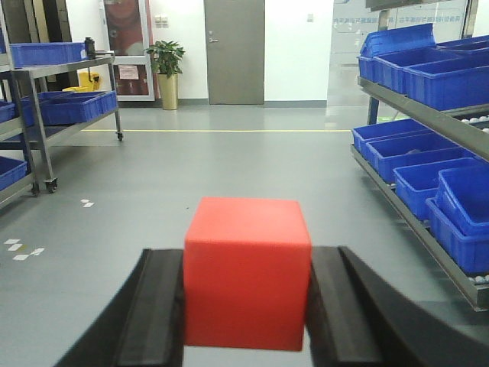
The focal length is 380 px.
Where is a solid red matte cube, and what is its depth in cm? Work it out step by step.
Pixel: (247, 254)
Endpoints: (242, 347), (250, 199)
Apparent size = √((250 - 242)² + (347 - 199)²) = 148 px
Actual size ≈ 4.2 cm
Distance = focal length · actual size / apparent size = 380 · 4.2 / 148 = 10.8 cm
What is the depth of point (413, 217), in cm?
180.2
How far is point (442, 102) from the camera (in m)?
1.65
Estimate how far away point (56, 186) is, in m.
2.67
